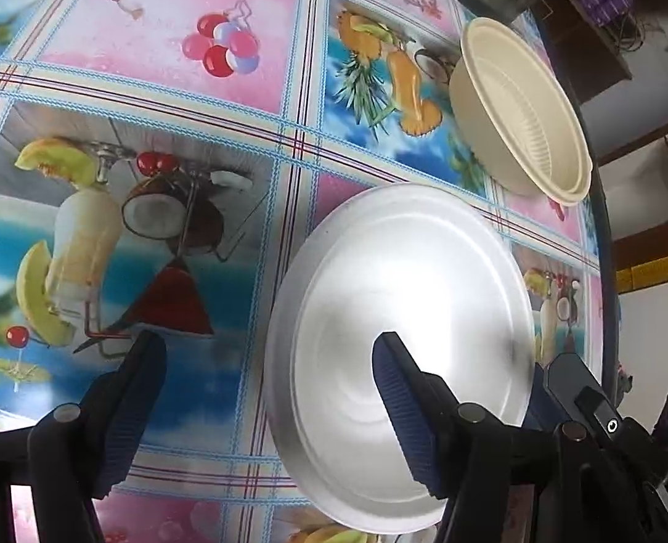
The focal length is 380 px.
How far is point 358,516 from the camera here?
0.110 metres

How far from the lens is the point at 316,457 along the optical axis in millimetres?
113

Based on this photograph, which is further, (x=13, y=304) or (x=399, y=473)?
(x=399, y=473)

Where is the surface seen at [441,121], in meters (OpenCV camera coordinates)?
(0.073, -0.095, 0.227)

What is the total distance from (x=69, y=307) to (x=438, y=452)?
126 mm

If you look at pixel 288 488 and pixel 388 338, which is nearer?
pixel 388 338

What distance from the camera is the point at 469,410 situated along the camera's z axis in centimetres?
8.2

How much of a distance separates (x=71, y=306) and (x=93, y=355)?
20mm

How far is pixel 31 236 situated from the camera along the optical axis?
0.354 ft

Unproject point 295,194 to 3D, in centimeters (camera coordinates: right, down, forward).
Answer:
(-1.7, -3.4, 16.4)

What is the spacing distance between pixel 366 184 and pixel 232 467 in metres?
0.142

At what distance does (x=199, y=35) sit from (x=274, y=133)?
68mm

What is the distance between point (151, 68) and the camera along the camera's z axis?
141 mm

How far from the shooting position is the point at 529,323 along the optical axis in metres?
0.164

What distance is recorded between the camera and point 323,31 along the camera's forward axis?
19.5 centimetres

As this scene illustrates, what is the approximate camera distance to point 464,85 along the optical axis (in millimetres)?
204

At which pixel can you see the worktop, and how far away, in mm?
[163,24], 147 mm

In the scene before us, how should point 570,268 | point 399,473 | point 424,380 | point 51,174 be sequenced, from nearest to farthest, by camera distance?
point 424,380
point 51,174
point 399,473
point 570,268
